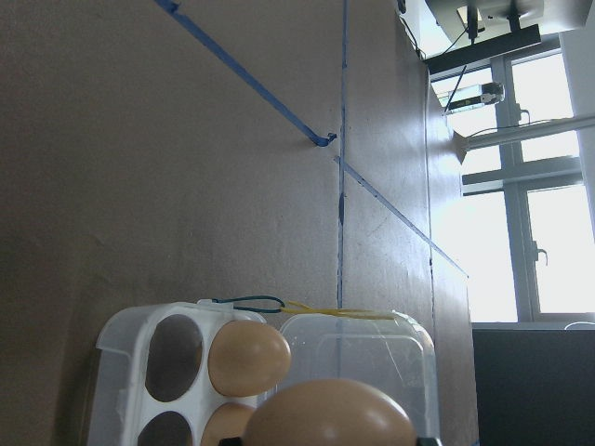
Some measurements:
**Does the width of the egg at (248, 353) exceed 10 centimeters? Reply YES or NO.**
NO

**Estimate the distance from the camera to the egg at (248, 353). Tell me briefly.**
Approximately 23.8 centimeters.

